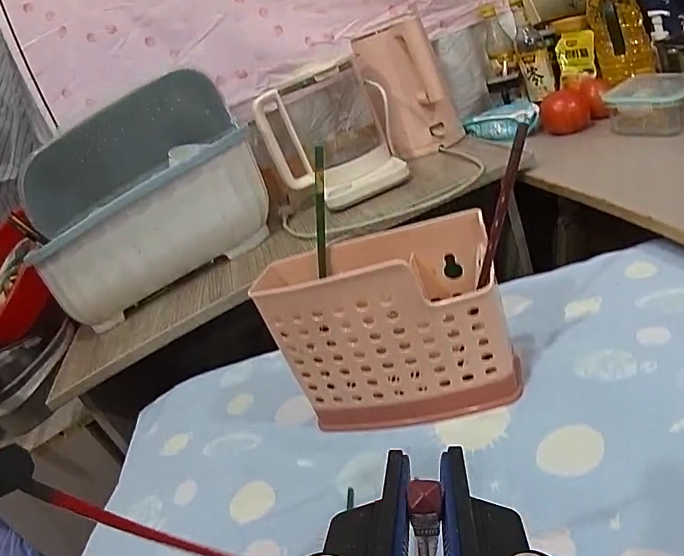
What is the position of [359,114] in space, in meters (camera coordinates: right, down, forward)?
(0.028, -0.339, 1.044)

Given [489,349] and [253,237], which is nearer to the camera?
[489,349]

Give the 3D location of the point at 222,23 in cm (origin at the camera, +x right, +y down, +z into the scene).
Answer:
(-24.4, -49.0, 89.9)

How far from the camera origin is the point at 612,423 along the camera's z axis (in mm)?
325

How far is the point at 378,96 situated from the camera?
2.792 ft

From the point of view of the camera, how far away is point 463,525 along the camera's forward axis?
81 millimetres

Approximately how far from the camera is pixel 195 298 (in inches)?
28.98

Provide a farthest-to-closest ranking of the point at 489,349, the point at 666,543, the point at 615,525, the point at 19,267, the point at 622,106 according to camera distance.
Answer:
1. the point at 19,267
2. the point at 622,106
3. the point at 489,349
4. the point at 615,525
5. the point at 666,543

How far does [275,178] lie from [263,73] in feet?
0.815

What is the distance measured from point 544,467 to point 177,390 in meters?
0.491

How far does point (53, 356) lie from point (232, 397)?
1.510 feet

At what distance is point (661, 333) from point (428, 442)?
0.220 meters

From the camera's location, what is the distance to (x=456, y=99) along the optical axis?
1077mm

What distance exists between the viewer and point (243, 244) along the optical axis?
2.654ft

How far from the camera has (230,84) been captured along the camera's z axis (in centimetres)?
94.9

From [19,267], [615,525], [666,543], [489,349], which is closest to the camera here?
[666,543]

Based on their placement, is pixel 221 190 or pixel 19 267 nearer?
pixel 221 190

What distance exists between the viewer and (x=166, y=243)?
0.754 metres

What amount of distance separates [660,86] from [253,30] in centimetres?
73.5

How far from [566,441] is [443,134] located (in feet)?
2.193

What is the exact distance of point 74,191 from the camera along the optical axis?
35.37 inches

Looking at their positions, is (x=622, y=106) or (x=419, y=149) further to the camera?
(x=419, y=149)

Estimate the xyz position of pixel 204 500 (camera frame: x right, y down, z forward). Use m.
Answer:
(-0.134, 0.199, 0.438)
